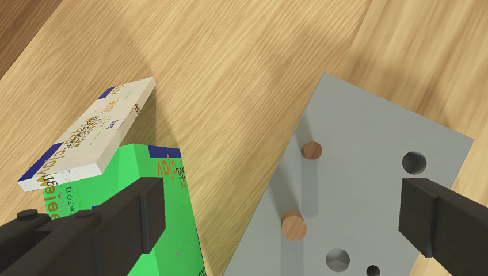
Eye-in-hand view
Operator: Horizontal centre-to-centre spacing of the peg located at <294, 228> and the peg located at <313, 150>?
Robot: Approx. 0.05 m.
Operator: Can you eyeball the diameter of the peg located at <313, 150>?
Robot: Approx. 0.01 m.
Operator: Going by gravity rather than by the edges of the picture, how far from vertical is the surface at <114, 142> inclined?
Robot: Approx. 0°.
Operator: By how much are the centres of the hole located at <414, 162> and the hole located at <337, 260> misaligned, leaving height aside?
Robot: Approx. 0.08 m.
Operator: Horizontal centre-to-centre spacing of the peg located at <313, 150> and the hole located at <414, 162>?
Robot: Approx. 0.07 m.
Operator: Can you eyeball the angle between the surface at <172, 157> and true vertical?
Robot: Approx. 0°.
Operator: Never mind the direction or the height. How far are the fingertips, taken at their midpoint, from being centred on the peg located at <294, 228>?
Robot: Approx. 0.03 m.
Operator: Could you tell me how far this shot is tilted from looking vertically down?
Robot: Approx. 7°.
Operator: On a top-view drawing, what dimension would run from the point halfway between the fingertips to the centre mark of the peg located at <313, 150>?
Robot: Approx. 0.03 m.
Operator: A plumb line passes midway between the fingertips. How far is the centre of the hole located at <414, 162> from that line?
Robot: Approx. 0.09 m.
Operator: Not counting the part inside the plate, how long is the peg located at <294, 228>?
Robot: Approx. 0.02 m.
